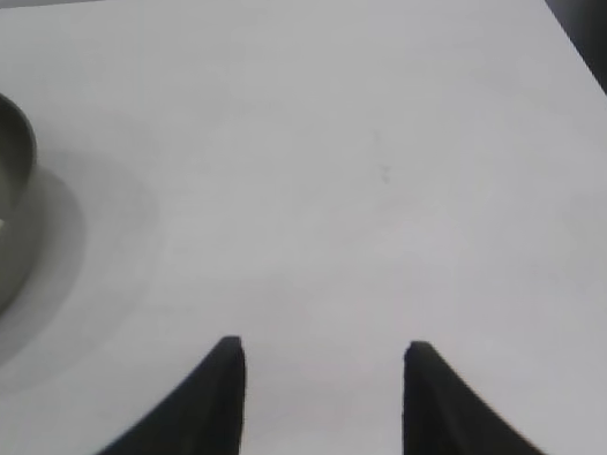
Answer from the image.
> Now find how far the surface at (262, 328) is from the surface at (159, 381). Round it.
approx. 7 cm
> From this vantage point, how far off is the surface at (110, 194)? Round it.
approx. 46 cm
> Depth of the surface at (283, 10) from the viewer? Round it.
approx. 60 cm
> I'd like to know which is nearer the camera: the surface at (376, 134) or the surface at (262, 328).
the surface at (262, 328)
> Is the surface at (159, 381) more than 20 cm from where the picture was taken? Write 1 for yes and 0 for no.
1
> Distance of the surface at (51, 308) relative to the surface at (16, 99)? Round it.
approx. 24 cm
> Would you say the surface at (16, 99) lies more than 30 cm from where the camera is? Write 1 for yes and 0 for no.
1
